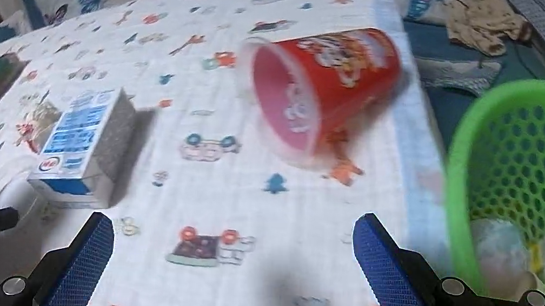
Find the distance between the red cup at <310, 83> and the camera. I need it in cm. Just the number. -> 19.3
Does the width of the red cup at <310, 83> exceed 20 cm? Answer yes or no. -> no
